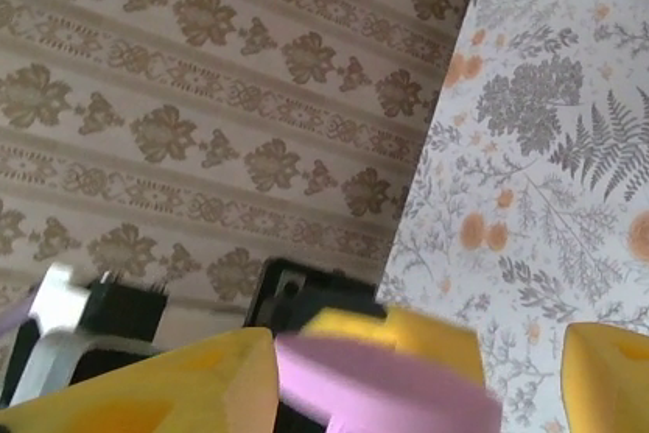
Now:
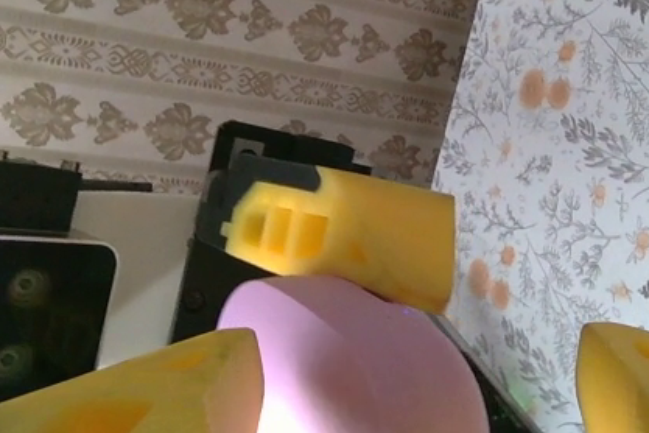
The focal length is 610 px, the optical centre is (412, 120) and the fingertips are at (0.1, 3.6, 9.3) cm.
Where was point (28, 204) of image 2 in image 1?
[130, 318]
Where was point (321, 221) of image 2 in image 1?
[389, 344]
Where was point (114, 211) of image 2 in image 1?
[185, 326]
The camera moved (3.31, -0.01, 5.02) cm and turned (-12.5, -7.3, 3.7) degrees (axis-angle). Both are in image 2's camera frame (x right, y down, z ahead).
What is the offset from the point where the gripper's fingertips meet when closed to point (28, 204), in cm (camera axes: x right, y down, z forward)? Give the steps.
In image 1: (130, 318)
Lens distortion: small
Without the rotation = (130, 318) rotated by (12.5, 7.3, -3.7) degrees = (238, 186)
Disparity in x = 238 − 28 = 210 px
Pixels from centre = 238 − 412 = -174 px
Depth = (focal length × move right − pixels from centre × move ahead) / disparity = (610 × 3.31 − (-174) × 5.02) / 210 = (2019.1 − (-873.48)) / 210 = 2892.58 / 210 = 13.8 cm
Right of the camera = (x − centre x) × depth / focal length = (28 − 412) × 13.8 / 610 = -8.7 cm
Down from the camera = (y − centre y) × depth / focal length = (204 − 120) × 13.8 / 610 = 1.9 cm
Offset = (right, down, depth) − fingertips = (-8.7, 1.9, 13.8) − (0.1, 3.6, 9.3) = (-8.8, -1.7, 4.5) cm
Between the fingers? no
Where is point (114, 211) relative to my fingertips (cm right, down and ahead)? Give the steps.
In image 1: (185, 326)
Lens distortion: small
Without the rotation = (185, 326) rotated by (12.5, 7.3, -3.7) degrees = (287, 192)
Disparity in x = 287 − 114 = 173 px
Pixels from centre = 287 − 412 = -125 px
Depth = (focal length × move right − pixels from centre × move ahead) / disparity = (610 × 3.31 − (-125) × 5.02) / 173 = (2019.1 − (-627.5)) / 173 = 2646.6 / 173 = 15.3 cm
Right of the camera = (x − centre x) × depth / focal length = (114 − 412) × 15.3 / 610 = -7.5 cm
Down from the camera = (y − centre y) × depth / focal length = (211 − 120) × 15.3 / 610 = 2.3 cm
Offset = (right, down, depth) − fingertips = (-7.5, 2.3, 15.3) − (0.1, 3.6, 9.3) = (-7.6, -1.3, 6.0) cm
Between the fingers? no
